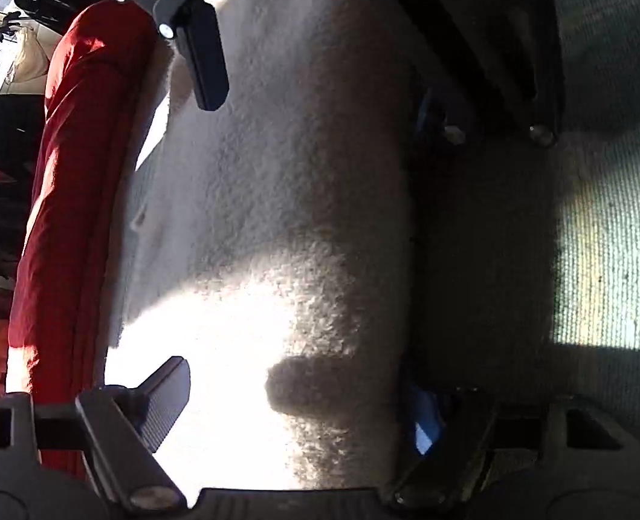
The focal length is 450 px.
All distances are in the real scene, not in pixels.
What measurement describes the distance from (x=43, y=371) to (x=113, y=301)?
191 millimetres

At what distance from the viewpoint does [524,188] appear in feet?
0.37

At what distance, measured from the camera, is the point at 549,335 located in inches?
3.90

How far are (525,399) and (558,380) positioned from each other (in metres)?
0.01

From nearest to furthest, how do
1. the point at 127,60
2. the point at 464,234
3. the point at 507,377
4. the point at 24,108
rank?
1. the point at 507,377
2. the point at 464,234
3. the point at 127,60
4. the point at 24,108

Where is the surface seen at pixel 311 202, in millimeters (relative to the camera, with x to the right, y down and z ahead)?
(-3, -18, 141)

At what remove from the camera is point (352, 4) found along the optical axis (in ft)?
0.49

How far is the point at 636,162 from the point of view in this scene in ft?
0.28

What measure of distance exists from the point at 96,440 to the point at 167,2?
0.13 metres

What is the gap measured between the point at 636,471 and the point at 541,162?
0.269ft

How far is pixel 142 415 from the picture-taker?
0.11 metres

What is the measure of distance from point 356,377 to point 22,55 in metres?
2.71

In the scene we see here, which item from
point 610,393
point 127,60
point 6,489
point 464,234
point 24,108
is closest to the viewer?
point 6,489

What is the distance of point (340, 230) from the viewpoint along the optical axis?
0.435 feet

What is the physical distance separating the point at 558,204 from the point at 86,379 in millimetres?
669

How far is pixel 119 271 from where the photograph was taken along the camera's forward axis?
0.55 metres

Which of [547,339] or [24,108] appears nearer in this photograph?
[547,339]

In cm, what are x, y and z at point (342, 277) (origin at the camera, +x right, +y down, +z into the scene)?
(0.6, 0.5, 12.9)

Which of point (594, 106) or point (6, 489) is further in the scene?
point (594, 106)

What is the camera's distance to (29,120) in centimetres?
176.8

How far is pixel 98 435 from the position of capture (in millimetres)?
74

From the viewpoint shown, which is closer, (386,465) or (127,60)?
(386,465)

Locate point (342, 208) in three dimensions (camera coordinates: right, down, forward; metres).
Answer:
(0.007, -0.015, 0.134)
